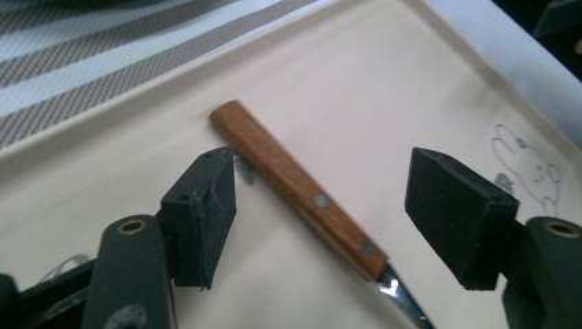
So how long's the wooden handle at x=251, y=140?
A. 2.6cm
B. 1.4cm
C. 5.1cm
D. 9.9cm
D
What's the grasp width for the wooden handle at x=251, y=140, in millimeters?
14mm.
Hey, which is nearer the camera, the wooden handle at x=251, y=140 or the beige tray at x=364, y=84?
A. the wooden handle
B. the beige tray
A
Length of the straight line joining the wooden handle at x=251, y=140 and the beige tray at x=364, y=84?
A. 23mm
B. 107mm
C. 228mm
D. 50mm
B
